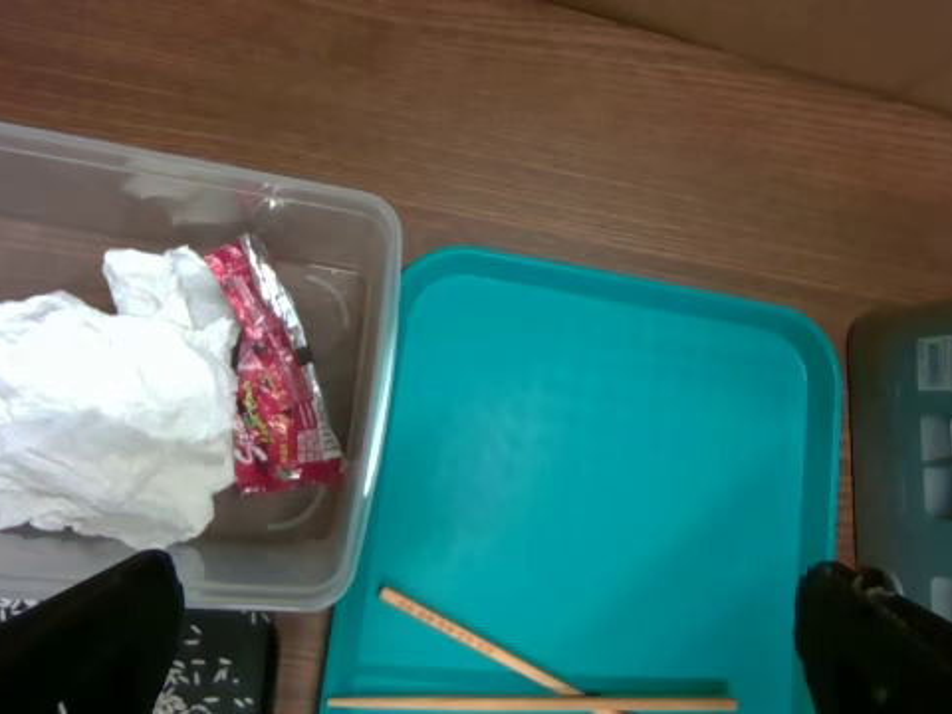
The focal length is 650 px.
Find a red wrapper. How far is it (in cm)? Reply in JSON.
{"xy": [268, 377], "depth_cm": 34.9}
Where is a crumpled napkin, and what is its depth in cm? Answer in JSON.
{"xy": [64, 405], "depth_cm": 32.8}
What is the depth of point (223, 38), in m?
0.392
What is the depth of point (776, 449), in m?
0.427
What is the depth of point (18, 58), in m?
0.368
